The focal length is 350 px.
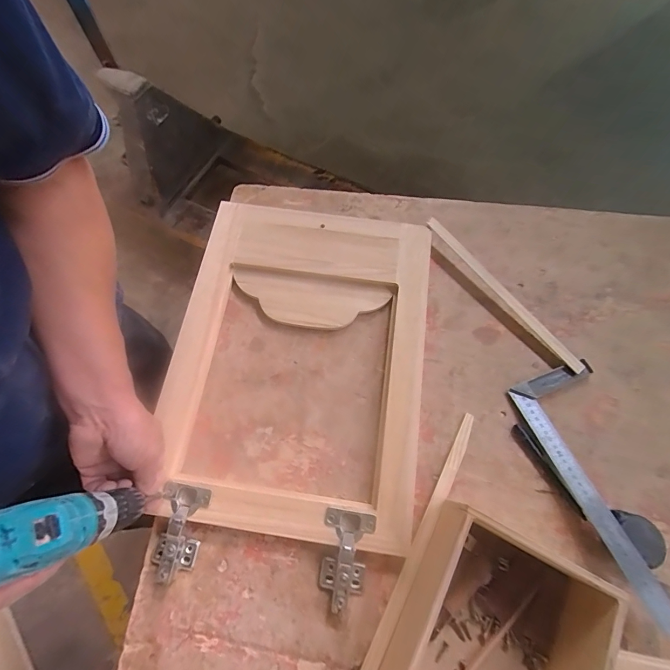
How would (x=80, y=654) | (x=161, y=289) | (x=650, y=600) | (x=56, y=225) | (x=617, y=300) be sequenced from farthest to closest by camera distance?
1. (x=161, y=289)
2. (x=80, y=654)
3. (x=617, y=300)
4. (x=650, y=600)
5. (x=56, y=225)

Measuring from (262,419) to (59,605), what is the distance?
1.264 meters

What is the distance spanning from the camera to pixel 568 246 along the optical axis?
23.37 inches

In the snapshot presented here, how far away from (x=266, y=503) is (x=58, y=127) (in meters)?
0.423

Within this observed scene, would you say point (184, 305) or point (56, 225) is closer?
point (56, 225)

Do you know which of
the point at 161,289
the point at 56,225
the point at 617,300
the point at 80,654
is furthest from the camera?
the point at 161,289

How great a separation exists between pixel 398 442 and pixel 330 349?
16.4 centimetres

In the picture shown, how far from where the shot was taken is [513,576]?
41.2 centimetres

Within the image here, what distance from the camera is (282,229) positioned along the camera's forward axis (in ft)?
1.919

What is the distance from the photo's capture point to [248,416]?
0.498 meters

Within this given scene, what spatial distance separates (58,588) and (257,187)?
1439mm

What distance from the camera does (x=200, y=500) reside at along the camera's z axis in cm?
44.2

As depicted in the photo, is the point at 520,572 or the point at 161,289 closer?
the point at 520,572

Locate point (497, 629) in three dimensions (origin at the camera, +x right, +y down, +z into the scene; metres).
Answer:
(0.185, 0.335, 0.399)

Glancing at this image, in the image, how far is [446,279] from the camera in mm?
572

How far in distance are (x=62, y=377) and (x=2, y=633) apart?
1091 millimetres

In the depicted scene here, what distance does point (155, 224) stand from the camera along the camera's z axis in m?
1.438

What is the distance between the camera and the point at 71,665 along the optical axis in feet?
3.481

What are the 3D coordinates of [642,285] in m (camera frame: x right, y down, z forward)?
(0.491, -0.079, 0.560)

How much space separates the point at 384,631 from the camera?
0.409 metres

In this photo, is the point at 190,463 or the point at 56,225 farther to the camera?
the point at 190,463

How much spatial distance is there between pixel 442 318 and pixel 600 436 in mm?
269

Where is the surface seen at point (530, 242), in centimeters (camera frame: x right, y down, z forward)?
(33.4, -15.8, 60.1)
